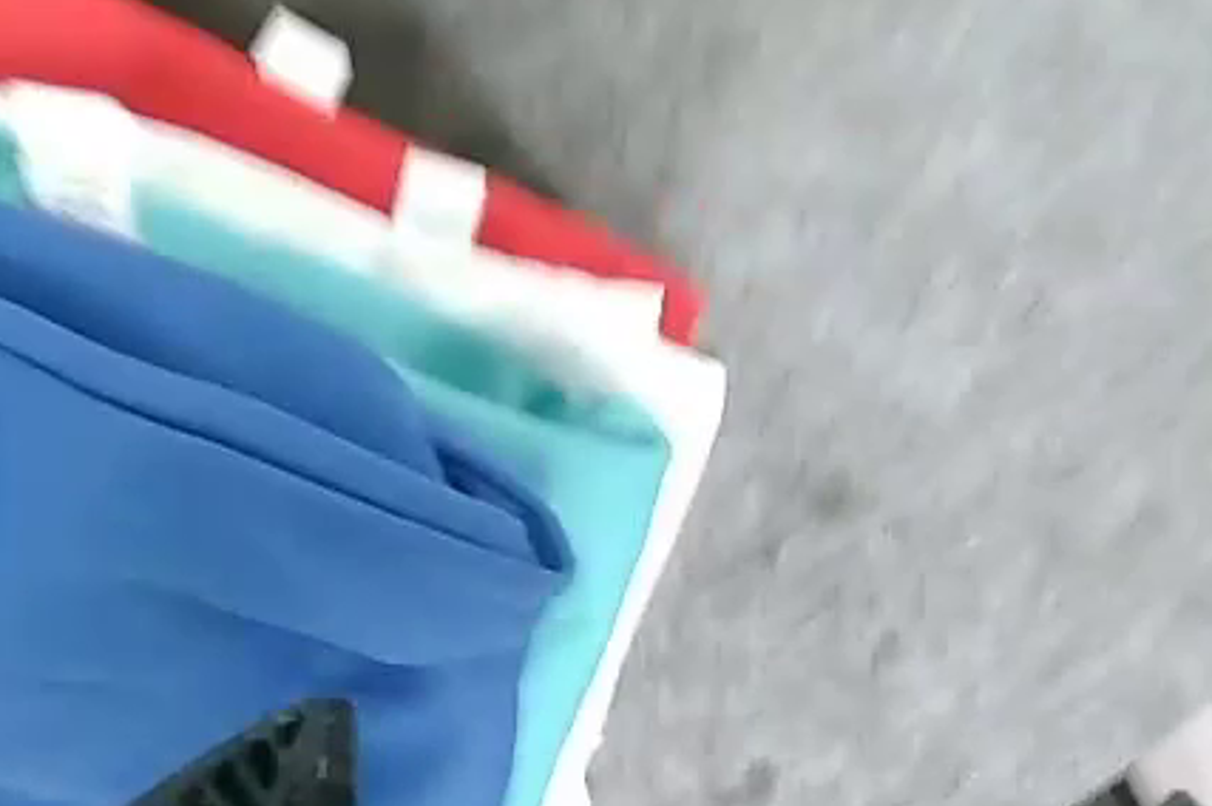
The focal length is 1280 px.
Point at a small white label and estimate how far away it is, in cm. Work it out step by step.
Pixel: (296, 52)
Opposite edges: (257, 34), (346, 83)
Size in the image = sqrt((346 - 257)^2 + (83 - 34)^2) = 102 px
Real size ≈ 2.0 cm
Depth = focal length * real size / size in the image = 1280 * 2.0 / 102 = 25.1 cm
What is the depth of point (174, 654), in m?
0.189
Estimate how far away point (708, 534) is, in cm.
29.3
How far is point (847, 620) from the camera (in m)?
0.301
